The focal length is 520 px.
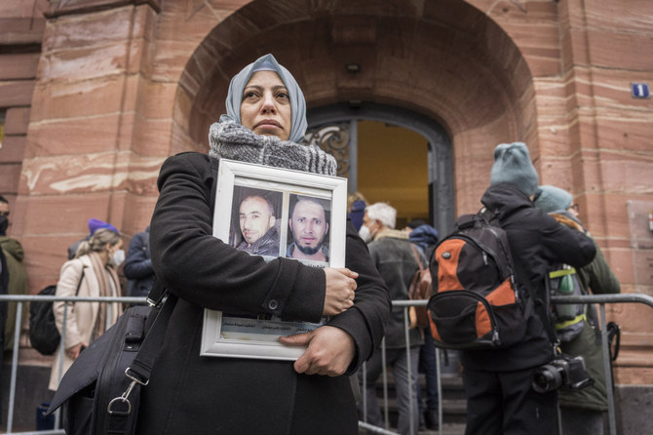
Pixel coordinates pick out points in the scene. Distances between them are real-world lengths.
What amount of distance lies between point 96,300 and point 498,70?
18.2ft

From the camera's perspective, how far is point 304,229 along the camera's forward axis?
4.06 ft

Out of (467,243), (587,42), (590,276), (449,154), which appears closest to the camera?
(467,243)

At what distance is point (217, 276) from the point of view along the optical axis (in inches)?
44.3

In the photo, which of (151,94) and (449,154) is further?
(449,154)

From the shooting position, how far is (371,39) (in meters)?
7.09

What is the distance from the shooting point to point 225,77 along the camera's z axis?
7.04 meters

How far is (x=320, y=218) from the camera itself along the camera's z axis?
1.25 meters

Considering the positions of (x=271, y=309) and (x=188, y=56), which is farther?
(x=188, y=56)

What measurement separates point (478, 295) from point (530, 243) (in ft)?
1.39

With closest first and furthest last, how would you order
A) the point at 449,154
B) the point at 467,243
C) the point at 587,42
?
the point at 467,243, the point at 587,42, the point at 449,154

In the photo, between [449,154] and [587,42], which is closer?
[587,42]

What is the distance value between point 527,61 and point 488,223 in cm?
398

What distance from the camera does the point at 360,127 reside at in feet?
31.0

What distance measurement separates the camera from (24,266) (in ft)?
18.6

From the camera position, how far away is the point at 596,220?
5.29 metres

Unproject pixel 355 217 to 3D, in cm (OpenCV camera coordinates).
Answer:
(29, 0, 534)

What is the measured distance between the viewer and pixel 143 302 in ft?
12.3

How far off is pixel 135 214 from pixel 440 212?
12.9 feet

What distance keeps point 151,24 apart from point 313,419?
621 cm

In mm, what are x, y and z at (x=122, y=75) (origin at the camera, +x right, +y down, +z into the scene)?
(-2372, -1647, 6059)

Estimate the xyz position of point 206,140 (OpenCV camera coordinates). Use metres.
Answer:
(-1.64, -1.04, 7.09)

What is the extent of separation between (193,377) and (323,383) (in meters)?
0.30
